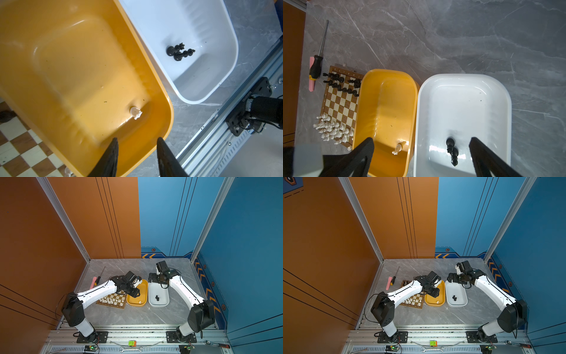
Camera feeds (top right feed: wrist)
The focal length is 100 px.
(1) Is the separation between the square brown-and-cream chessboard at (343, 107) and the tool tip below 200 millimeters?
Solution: Nope
